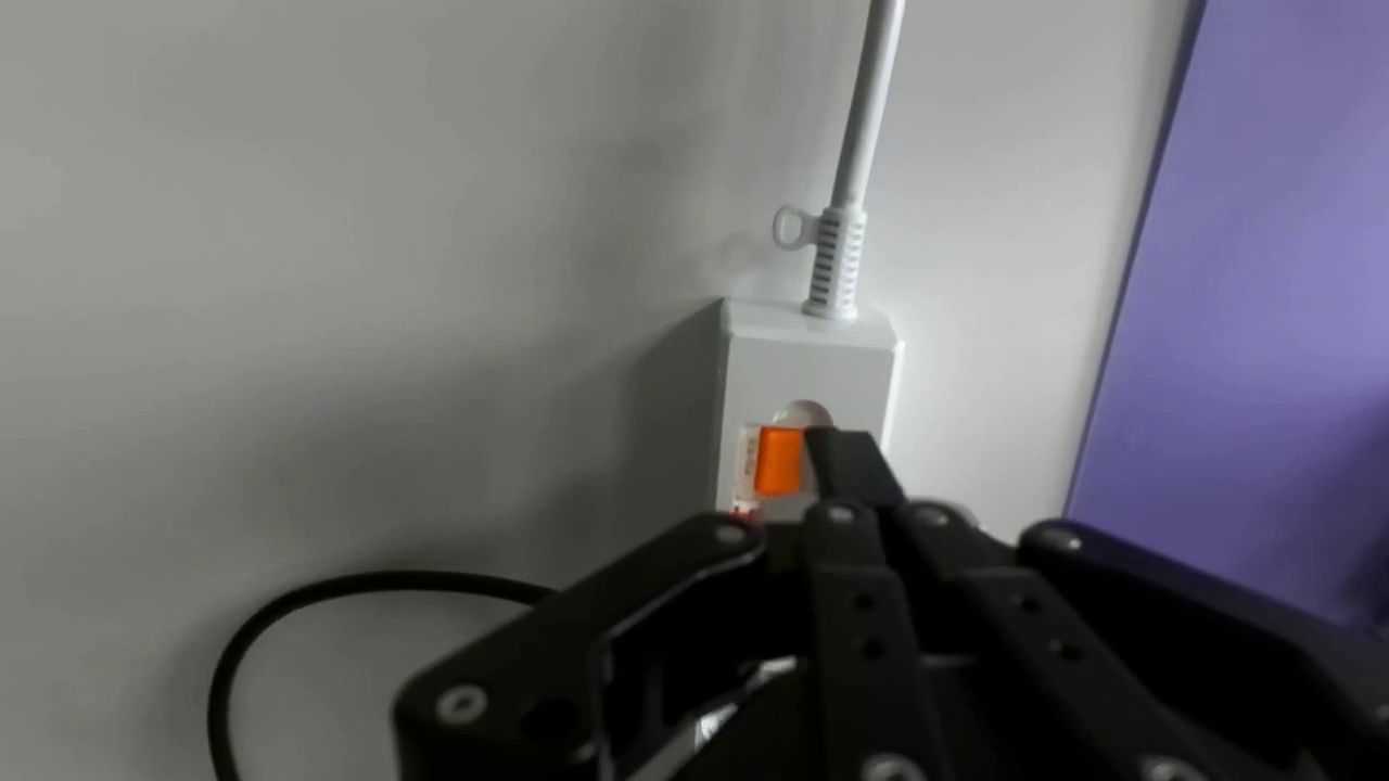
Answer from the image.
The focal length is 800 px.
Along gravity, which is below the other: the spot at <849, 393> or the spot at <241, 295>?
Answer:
It's the spot at <241, 295>.
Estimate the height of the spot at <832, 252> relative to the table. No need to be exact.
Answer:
It's 24 millimeters up.
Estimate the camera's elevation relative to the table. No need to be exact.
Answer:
The camera is at 241 millimeters.
